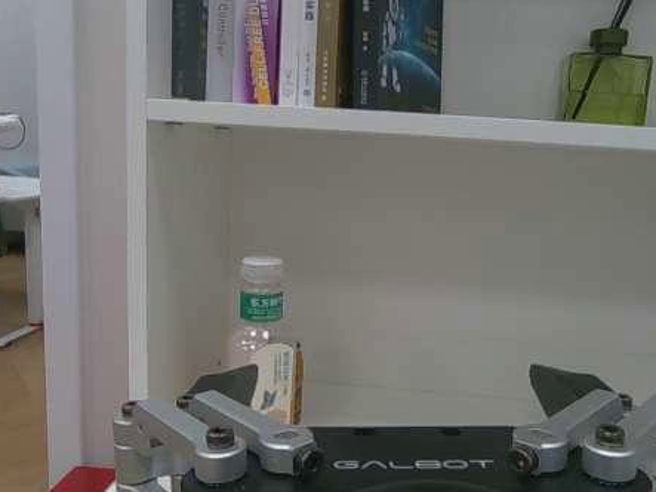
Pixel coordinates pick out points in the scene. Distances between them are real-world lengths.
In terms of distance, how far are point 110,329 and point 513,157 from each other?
562 millimetres

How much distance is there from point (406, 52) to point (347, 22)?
3.40 inches

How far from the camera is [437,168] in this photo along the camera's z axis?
2.265ft

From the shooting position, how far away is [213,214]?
68.0 cm

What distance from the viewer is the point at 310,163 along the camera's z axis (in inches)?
28.04

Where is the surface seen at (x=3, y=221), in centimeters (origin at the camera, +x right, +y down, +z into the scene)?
(-263.6, -20.0, 491.4)

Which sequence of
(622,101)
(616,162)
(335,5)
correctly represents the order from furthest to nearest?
(616,162)
(622,101)
(335,5)

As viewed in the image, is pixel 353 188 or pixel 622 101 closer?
pixel 622 101

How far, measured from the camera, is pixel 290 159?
2.346 ft

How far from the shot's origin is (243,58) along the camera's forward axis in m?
0.539

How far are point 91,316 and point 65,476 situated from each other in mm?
215

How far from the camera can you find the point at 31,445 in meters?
1.986

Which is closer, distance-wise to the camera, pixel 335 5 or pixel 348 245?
pixel 335 5

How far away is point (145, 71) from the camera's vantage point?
488mm

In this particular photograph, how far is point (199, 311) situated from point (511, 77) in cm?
44.2

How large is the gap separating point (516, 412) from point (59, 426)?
57.9 cm

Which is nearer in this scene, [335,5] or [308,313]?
[335,5]

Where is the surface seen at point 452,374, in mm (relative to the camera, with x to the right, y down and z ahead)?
(157, 161, 728)

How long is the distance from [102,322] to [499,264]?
521 mm

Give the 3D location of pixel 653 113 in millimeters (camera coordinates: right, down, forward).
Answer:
(374, -152, 646)

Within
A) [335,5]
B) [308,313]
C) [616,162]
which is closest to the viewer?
[335,5]

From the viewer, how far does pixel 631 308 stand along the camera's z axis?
2.238 ft

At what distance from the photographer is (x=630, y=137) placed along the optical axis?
44.1 centimetres
